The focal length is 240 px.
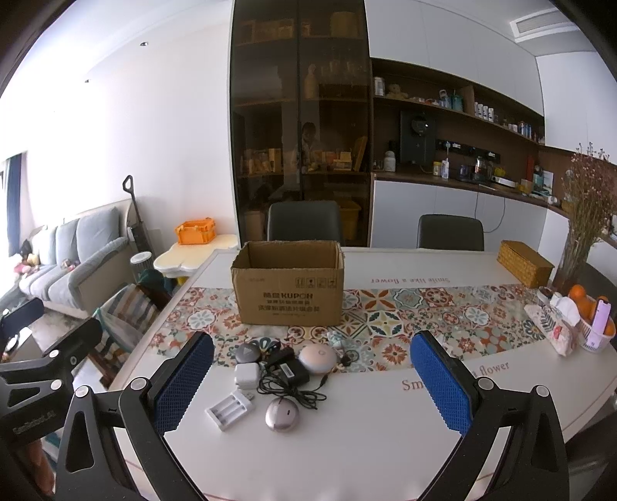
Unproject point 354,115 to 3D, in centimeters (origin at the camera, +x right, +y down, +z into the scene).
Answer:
(25.6, -91.3, 122.8)

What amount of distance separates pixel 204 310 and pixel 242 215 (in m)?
1.024

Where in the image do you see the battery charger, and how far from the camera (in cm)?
(230, 412), 32.4 cm

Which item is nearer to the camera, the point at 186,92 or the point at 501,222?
the point at 501,222

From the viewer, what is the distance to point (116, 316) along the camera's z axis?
474mm

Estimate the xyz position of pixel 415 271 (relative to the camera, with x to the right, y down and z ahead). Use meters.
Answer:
(0.352, 0.019, 0.759)

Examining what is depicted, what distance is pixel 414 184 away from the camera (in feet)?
3.952

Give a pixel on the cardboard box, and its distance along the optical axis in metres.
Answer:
(287, 285), 0.475 metres

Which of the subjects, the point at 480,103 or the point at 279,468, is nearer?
the point at 279,468

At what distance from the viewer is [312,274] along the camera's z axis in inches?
18.16

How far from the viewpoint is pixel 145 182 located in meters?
1.660

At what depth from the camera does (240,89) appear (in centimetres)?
108.9

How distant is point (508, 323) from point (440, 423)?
394 mm

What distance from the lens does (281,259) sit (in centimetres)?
60.5

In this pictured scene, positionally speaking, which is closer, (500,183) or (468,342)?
(468,342)

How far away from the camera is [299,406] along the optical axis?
34.8 centimetres

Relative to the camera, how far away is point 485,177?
1.306 metres

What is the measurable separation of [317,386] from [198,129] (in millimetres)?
1914

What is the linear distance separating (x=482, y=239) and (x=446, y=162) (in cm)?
72.3
